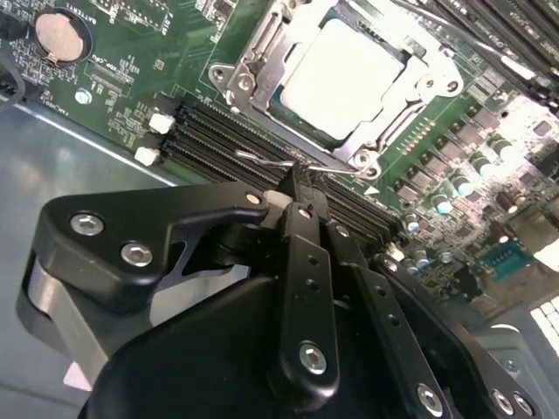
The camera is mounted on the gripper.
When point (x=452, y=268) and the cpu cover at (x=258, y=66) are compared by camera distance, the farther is point (x=452, y=268).
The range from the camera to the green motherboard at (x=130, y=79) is 16.5 cm.
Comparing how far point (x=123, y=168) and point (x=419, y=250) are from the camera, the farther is point (x=419, y=250).
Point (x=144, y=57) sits 15.9 cm from the camera.
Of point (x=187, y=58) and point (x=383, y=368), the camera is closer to point (x=383, y=368).
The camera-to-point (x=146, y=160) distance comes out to 17.0 cm.
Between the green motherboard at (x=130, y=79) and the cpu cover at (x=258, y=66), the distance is 6.3 cm.
